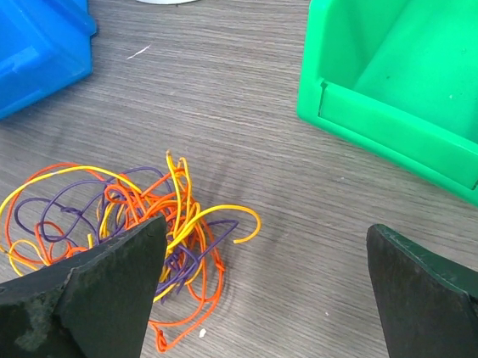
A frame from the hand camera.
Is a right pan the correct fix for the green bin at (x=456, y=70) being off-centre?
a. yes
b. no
a
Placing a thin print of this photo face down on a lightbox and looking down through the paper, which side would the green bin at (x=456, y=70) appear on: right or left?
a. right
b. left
b
